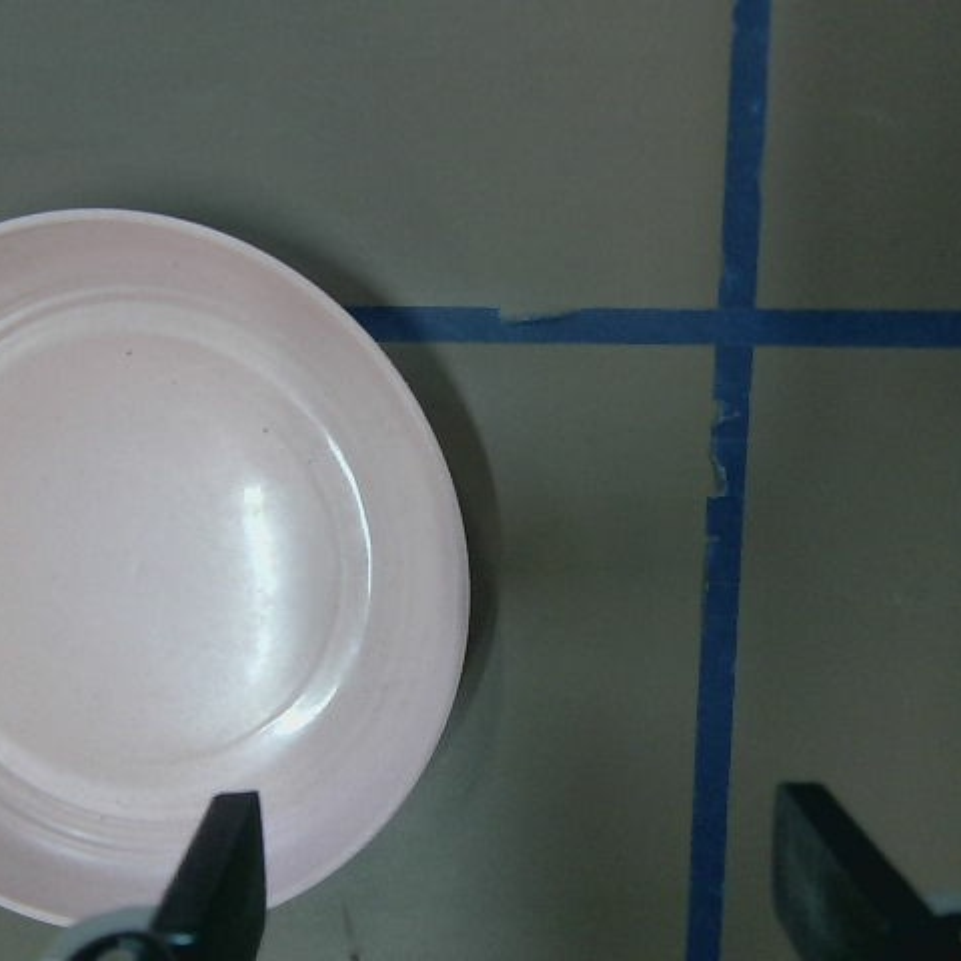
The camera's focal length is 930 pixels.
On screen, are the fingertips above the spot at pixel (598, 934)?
Yes
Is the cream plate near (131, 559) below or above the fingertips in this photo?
Above
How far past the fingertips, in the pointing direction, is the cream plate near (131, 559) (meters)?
0.11 meters
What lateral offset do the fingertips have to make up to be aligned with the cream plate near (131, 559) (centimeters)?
Left 10 centimeters
